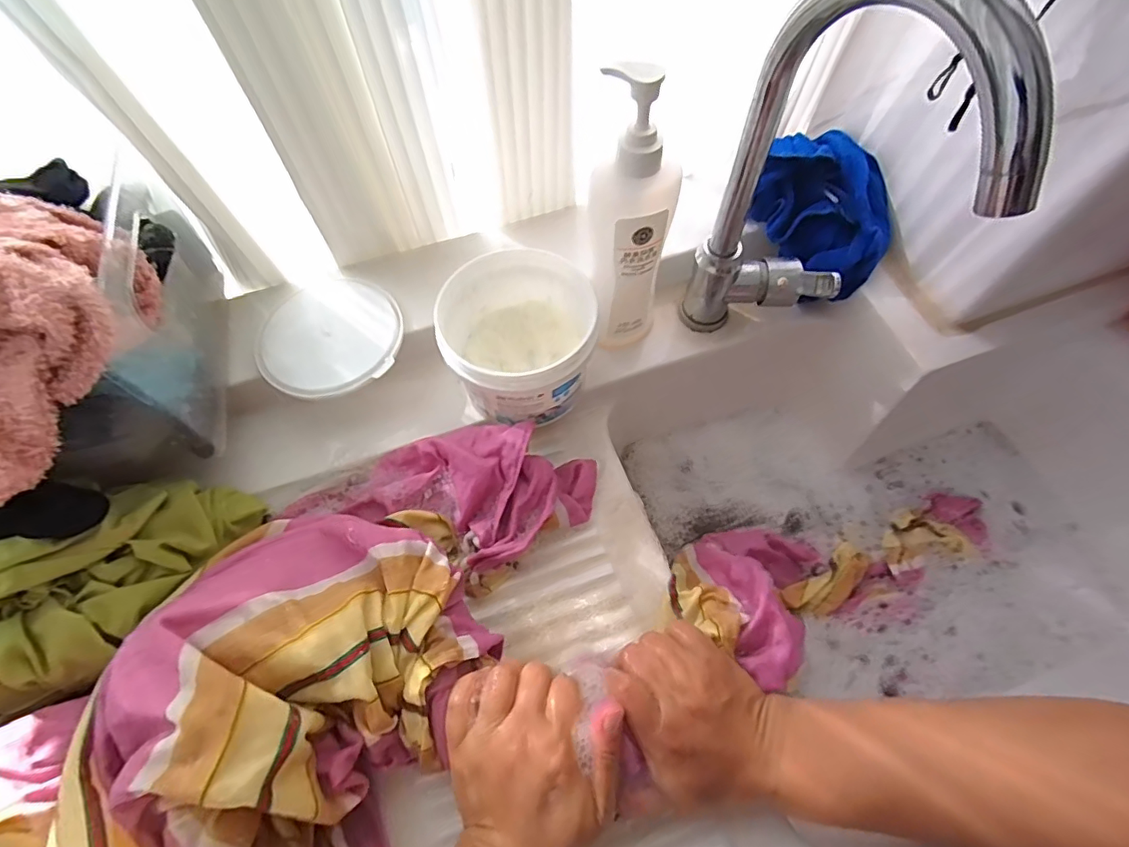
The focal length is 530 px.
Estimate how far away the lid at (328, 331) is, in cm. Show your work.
Edge pixels: (257, 338), (402, 338)
Real size ≈ 13.0 cm
Apparent size = 402 - 257 = 145 px
Distance from the camera = focal length · real size / apparent size = 530 · 13.0 / 145 = 47.5 cm
